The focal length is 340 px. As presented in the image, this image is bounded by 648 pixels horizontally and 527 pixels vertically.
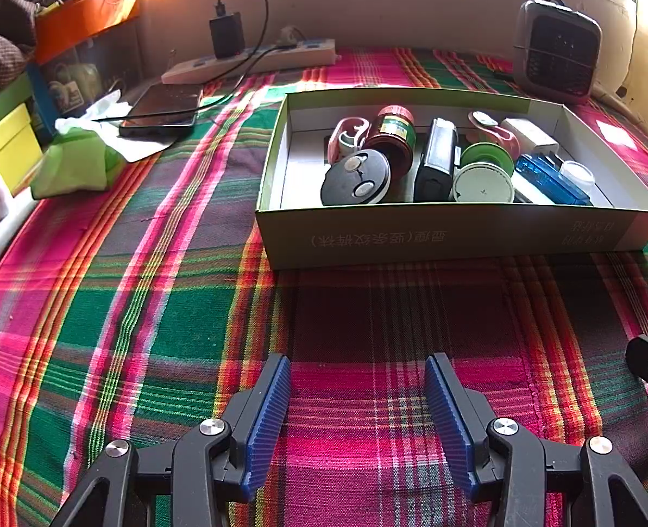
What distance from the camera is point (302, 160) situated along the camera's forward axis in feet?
0.73

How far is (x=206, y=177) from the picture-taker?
0.748 ft

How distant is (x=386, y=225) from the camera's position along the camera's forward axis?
0.451 feet

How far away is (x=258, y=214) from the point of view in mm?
134

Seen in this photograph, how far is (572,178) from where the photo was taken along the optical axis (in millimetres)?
172

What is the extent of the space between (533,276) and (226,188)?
192 mm

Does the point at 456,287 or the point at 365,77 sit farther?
the point at 365,77

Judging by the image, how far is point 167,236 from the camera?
0.619 feet

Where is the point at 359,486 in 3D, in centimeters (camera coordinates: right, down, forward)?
(1.0, 7.5, 9.5)

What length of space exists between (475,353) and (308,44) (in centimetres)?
45.5

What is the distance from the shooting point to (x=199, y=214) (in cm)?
19.8

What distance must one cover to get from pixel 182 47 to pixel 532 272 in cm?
65.4

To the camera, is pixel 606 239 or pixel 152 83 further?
pixel 152 83

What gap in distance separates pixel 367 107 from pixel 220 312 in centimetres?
18.6

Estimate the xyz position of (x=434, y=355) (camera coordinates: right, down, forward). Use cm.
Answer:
(3.6, 3.1, 10.4)

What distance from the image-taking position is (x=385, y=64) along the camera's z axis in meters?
0.39

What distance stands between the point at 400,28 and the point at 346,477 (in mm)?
596

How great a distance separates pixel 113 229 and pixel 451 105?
26.9 centimetres

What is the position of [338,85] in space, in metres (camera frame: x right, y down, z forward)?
(0.012, -0.197, 0.333)

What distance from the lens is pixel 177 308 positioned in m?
0.15

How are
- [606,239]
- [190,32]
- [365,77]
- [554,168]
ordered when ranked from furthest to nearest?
[190,32]
[365,77]
[554,168]
[606,239]

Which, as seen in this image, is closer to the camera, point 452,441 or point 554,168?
point 452,441

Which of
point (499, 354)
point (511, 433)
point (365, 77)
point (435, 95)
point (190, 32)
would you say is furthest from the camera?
point (190, 32)
